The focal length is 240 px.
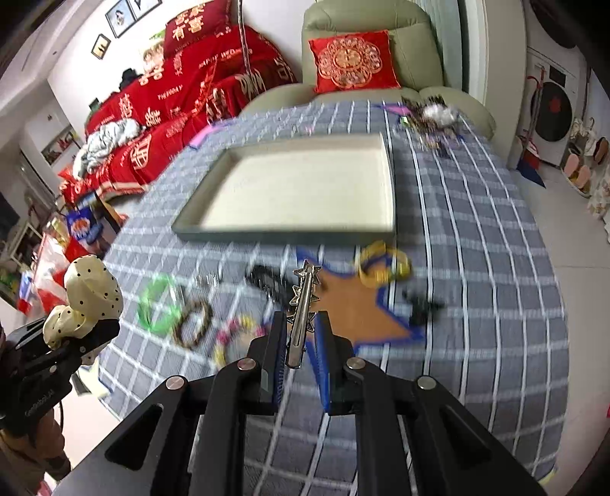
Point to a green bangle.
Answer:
(156, 305)

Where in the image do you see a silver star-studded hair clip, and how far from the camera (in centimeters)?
(303, 301), 13.0 centimeters

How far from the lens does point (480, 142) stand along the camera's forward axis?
12.61 inches

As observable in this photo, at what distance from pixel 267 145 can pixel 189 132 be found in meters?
1.009

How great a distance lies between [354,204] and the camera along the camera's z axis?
0.286m

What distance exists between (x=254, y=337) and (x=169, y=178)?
0.456 metres

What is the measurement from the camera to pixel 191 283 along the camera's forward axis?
0.278 metres

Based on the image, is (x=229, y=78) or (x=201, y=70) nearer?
(x=229, y=78)

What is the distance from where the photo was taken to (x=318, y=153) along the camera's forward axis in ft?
1.215

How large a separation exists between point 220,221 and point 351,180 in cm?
19.8

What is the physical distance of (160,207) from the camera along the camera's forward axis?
0.410 m

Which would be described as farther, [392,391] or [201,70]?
[201,70]

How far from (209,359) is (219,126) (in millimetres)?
664

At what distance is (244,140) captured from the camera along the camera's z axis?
479 millimetres

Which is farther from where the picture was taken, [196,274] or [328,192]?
[328,192]

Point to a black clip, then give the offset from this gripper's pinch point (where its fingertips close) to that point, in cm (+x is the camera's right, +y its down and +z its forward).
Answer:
(269, 281), offset (-3.2, -1.5, 11.9)

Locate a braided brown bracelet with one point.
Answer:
(193, 322)

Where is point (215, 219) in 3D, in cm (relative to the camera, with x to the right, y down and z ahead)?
(-12.5, -6.2, 33.2)

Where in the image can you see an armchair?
(366, 50)

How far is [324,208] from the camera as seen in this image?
293mm

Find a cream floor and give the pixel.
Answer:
(553, 232)

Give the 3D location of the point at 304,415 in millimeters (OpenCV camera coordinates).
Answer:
(5, 133, 170)

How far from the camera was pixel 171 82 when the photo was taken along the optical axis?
1.254 meters
